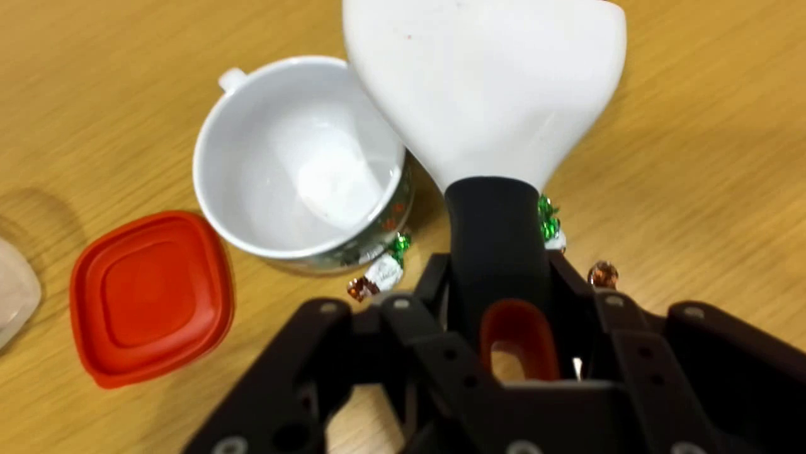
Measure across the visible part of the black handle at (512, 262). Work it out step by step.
True span ≈ 3.1 cm
Edges: (451, 264), (548, 262)
Apparent span = √((548 - 451)² + (264 - 262)²) = 97 px
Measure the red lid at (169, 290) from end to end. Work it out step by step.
True span ≈ 11.3 cm
Edges: (72, 323), (228, 271)
Apparent span = √((228 - 72)² + (323 - 271)²) = 164 px
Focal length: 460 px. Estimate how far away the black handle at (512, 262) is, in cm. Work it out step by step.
Distance from the camera = focal length × true span / apparent span = 460 × 3.1 / 97 = 14.7 cm
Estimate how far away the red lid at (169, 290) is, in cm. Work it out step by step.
Distance from the camera = focal length × true span / apparent span = 460 × 11.3 / 164 = 31.7 cm
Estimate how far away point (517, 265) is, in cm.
14.4
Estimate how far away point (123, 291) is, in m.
0.328
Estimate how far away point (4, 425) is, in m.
0.319
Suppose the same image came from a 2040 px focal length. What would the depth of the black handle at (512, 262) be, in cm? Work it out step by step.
Distance from the camera = focal length × true span / apparent span = 2040 × 3.1 / 97 = 65.2 cm
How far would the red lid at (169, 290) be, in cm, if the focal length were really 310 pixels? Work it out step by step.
Distance from the camera = focal length × true span / apparent span = 310 × 11.3 / 164 = 21.4 cm
